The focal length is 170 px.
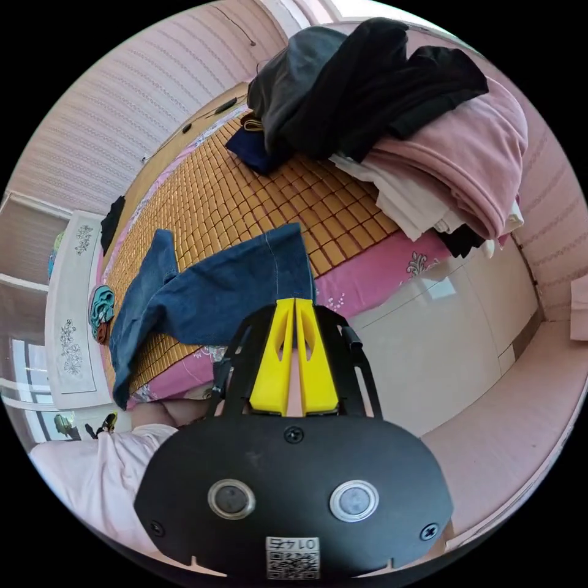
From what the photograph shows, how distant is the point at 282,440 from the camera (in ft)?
0.138

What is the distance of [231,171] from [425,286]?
915mm

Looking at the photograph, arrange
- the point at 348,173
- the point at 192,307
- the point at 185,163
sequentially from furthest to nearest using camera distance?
1. the point at 185,163
2. the point at 192,307
3. the point at 348,173

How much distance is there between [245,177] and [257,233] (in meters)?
0.196

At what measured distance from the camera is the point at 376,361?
740mm

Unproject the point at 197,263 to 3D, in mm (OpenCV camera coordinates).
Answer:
(-219, -81, 341)

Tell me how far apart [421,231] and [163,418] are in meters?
0.981

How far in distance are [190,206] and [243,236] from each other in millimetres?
307

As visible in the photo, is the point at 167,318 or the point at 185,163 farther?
the point at 185,163

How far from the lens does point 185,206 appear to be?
46.1cm

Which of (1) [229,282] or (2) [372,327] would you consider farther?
(2) [372,327]

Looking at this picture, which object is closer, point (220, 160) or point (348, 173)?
point (348, 173)

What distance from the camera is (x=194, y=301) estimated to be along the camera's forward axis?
36.1 centimetres

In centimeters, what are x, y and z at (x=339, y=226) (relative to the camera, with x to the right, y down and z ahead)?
(7.4, -12.5, 27.1)

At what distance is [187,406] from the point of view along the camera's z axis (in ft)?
2.123

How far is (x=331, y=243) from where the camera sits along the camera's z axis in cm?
27.3

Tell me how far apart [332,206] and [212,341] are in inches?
14.34

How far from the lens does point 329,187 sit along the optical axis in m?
0.284

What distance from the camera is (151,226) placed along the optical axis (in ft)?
1.822

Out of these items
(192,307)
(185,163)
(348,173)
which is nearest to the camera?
(348,173)

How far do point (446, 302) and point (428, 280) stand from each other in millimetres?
146

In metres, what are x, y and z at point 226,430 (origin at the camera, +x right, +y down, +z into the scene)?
(-0.023, 0.042, 0.044)

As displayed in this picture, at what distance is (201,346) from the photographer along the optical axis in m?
0.359
